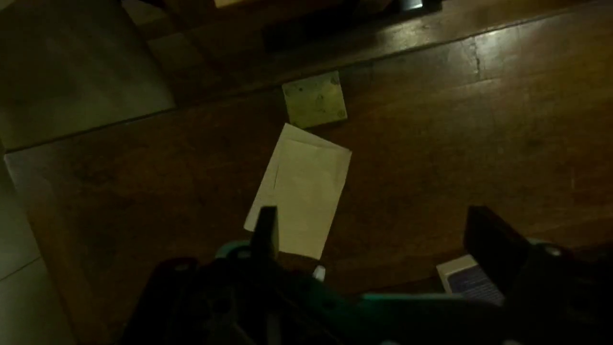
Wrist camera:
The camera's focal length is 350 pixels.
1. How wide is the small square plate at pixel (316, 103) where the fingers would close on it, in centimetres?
I'd put it at 7.6 centimetres.
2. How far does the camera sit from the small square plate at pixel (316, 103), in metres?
0.464 metres from the camera.
